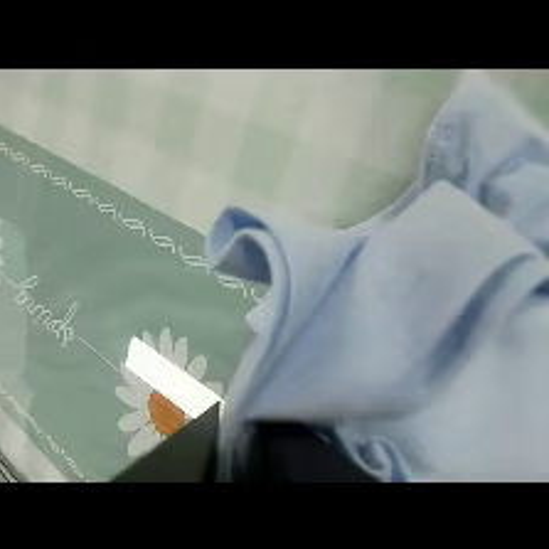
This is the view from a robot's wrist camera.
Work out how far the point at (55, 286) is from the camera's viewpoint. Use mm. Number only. 492
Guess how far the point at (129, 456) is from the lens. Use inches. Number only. 17.2
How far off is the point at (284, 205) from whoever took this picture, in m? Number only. 0.350
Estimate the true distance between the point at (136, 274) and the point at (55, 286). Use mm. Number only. 112
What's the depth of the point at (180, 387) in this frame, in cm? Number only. 40.1
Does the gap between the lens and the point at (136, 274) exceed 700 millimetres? no
